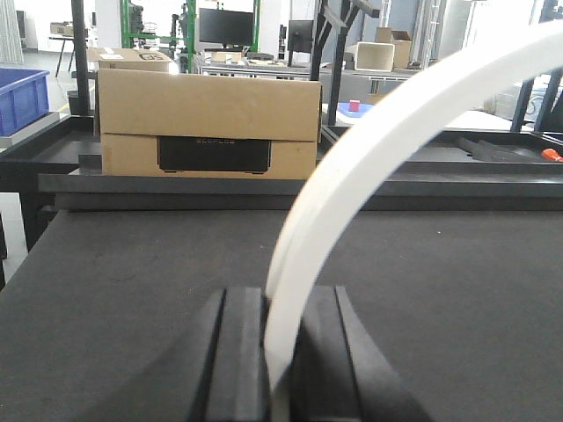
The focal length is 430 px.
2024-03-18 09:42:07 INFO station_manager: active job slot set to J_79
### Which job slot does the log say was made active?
J_79

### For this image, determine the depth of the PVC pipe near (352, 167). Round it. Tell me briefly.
Around 8 cm.

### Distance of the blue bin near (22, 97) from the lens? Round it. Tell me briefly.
It's 145 cm away.

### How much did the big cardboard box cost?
Can't tell from a photo.

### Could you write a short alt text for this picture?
A white curved length rises in front of a dark work surface, with cardboard boxes and shelving in the background.

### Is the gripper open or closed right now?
The gripper looks closed, with its dark, blurry fingers together at the bottom around the white curved piece.

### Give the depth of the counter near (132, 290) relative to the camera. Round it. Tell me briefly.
Maybe 66 cm.

